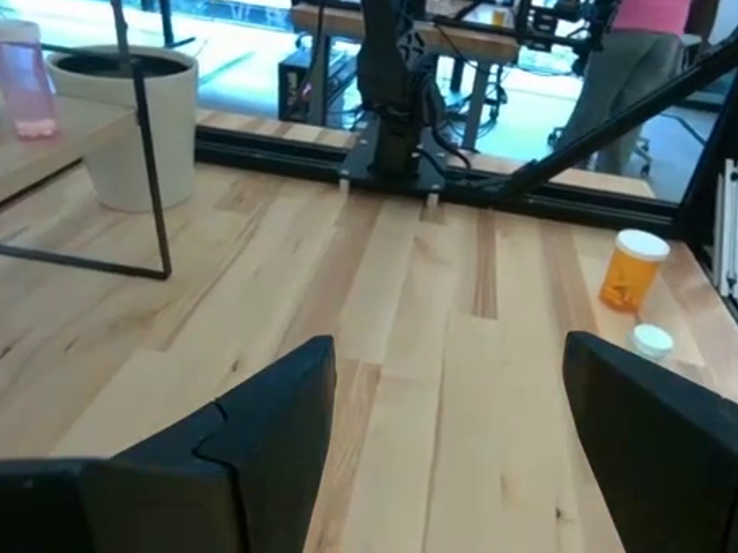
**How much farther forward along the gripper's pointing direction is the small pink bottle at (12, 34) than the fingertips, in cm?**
20.8 centimeters

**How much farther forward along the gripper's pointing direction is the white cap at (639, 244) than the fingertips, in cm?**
35.2 centimeters

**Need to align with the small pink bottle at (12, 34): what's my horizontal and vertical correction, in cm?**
22.0 centimeters to the left, 7.7 centimeters up

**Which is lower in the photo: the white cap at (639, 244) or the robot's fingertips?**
the robot's fingertips

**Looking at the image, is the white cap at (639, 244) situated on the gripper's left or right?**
right

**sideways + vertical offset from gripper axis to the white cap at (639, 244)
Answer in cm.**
20.2 centimeters to the right, 8.6 centimeters down

